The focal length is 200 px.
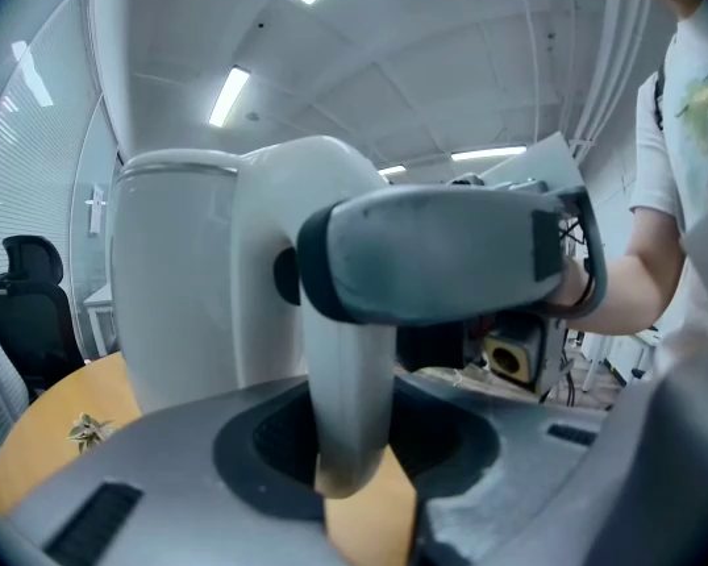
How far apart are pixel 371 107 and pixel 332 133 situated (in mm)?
1098

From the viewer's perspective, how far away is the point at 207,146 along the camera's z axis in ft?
8.40

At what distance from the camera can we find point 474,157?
2.76 m

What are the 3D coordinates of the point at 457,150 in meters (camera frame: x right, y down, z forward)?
(2.317, -2.961, 3.621)

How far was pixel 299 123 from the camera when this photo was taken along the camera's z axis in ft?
10.08

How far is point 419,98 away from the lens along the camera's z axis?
231.6 centimetres

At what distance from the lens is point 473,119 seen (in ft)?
8.31

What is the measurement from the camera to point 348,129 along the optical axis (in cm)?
332.6

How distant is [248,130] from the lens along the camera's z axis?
2958 millimetres

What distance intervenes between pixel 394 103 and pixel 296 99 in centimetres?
159.4

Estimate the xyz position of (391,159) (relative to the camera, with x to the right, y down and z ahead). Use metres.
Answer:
(0.935, -3.085, 4.415)

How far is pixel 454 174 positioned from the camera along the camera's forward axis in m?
4.59

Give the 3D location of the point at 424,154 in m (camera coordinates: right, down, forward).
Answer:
(1.654, -3.019, 4.001)

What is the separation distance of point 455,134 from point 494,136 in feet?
2.55

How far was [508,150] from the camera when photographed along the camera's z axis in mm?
2389

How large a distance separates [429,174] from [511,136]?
236.1cm

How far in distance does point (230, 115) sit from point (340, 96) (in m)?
1.98

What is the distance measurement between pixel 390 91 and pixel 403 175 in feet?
9.62
